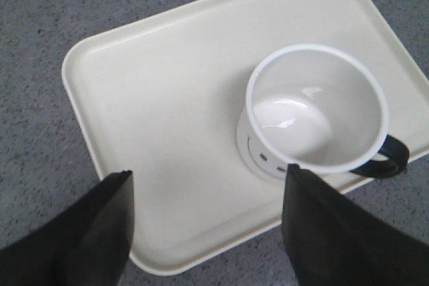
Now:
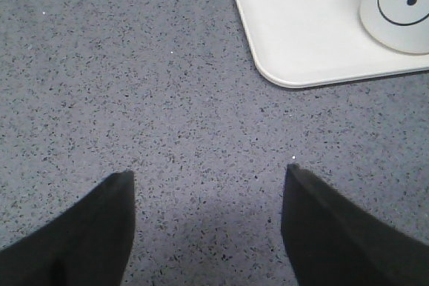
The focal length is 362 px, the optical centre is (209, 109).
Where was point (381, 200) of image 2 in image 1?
out of view
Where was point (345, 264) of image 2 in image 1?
on the gripper
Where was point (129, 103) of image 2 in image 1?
out of view
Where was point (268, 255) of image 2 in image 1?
out of view
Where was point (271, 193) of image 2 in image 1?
out of view
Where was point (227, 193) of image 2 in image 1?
out of view
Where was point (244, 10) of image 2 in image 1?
[106, 165]
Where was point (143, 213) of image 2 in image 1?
out of view
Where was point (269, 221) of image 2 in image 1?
out of view
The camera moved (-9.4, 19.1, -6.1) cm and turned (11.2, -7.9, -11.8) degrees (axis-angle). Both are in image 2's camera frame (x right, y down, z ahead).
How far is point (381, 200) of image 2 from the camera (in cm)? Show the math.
In image 1: out of view, so can't triangulate
Depth by eye ≈ 26.8 cm
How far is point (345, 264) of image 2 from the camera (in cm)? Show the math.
In image 1: it moves with the camera, so can't triangulate
Depth by eye ≈ 7.9 cm
